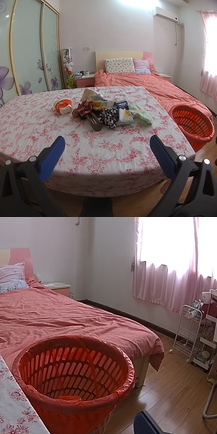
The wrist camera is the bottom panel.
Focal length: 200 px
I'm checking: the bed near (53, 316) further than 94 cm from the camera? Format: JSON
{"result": true}
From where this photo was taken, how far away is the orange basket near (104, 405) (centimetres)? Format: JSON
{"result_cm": 32.4}
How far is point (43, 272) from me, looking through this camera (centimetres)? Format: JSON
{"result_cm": 279.0}
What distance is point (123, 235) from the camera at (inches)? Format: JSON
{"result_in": 109.6}
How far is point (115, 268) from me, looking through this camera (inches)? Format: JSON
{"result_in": 119.1}
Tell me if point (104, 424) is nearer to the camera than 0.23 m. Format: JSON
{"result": false}
